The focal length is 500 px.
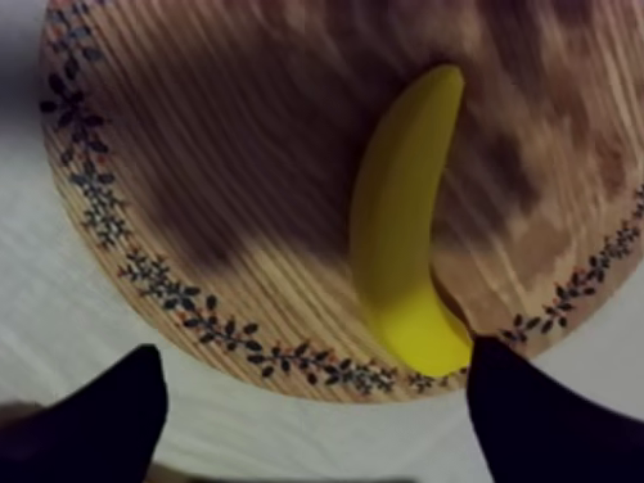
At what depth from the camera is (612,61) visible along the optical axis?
18.7 cm

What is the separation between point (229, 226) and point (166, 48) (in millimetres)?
78

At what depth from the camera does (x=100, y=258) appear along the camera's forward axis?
19.9 centimetres

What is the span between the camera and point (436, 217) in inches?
8.55

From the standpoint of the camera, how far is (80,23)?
159mm

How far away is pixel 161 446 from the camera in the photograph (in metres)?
0.28

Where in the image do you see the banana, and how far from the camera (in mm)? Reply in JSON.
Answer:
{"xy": [397, 257], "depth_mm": 184}

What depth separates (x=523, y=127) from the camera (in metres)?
0.20

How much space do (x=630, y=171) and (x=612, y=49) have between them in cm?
6.1

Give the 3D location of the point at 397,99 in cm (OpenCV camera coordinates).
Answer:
(3.0, -5.6, 19.2)

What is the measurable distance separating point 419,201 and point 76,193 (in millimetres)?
136

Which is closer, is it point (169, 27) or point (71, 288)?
point (169, 27)

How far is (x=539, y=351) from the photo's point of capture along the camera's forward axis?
24.8 cm

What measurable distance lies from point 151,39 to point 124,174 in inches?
2.14

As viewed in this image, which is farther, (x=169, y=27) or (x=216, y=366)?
(x=216, y=366)

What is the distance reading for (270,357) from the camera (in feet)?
0.76

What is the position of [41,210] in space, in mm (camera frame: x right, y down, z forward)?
(-126, -14, 200)

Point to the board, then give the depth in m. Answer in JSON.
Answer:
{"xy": [238, 193], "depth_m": 0.202}

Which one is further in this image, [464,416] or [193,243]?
[464,416]
